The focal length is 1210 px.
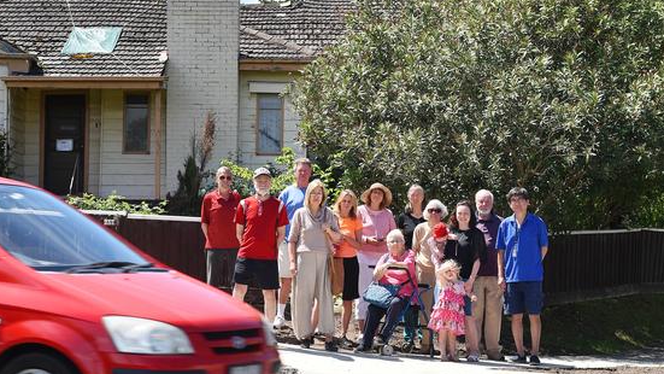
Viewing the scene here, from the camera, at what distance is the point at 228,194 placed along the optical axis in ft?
47.3

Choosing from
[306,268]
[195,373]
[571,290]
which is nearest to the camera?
[195,373]

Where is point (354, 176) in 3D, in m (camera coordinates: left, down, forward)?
(-0.34, -0.15, 17.90)

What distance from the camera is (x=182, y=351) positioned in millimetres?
6825

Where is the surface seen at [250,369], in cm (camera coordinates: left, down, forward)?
(49, 109, 724)

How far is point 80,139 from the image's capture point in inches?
1079

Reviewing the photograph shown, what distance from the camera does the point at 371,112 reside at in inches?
679

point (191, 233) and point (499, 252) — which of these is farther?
point (191, 233)

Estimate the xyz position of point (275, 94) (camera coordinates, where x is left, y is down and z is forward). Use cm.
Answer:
(126, -205, 2689)

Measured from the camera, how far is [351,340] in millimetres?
14784

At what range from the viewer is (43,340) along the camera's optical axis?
6.75 m

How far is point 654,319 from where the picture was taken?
71.8 ft

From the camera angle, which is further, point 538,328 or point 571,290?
point 571,290

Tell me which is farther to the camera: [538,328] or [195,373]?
[538,328]

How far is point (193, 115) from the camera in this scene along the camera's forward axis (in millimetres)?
26570

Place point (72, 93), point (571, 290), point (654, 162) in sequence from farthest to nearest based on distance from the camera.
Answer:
1. point (72, 93)
2. point (571, 290)
3. point (654, 162)

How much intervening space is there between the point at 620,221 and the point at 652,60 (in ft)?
26.1

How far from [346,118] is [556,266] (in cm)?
493

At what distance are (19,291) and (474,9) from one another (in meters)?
11.3

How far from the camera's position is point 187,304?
719 cm

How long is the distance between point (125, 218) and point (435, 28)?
5.26 m

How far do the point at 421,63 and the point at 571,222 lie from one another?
4.41 m

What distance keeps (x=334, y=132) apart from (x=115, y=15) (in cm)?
1231
